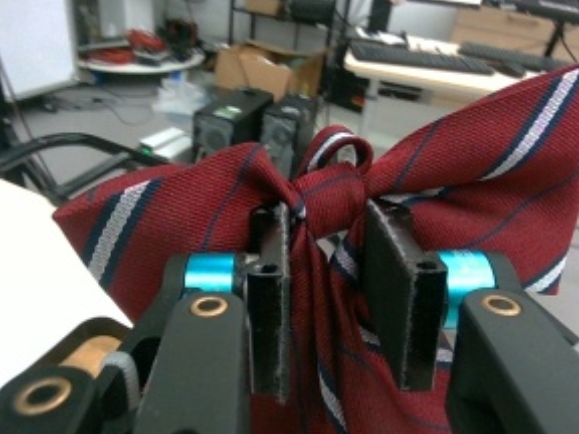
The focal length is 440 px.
Tell me which of the spot at x=11, y=39 and the spot at x=244, y=39 is more distant from the lens.
Answer:
The spot at x=244, y=39.
Tell me how far into the scene the spot at x=165, y=59 sits, measured from the camera.
Answer:
2.75m.
If you stretched a string from the spot at x=244, y=39 straight to the spot at x=165, y=59, how long would it be?
Answer:
0.65m.
The spot at x=35, y=203 is how far from the camera?
Answer:
0.54m.
what is distance of the spot at x=573, y=304 to the camera
Answer:
1.51m.
